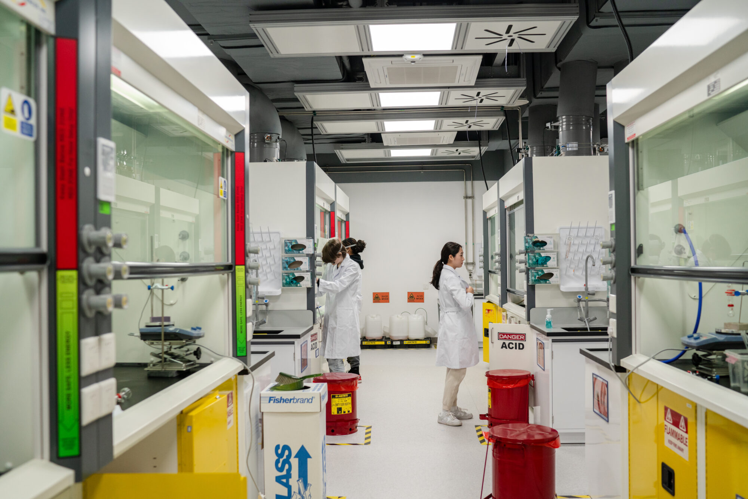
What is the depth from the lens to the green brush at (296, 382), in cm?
277.9
